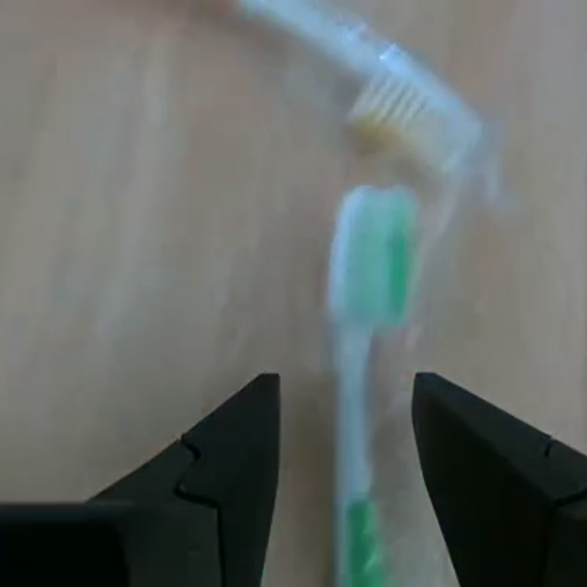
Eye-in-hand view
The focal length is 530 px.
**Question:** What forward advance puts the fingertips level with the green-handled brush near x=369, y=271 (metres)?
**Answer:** 0.023 m

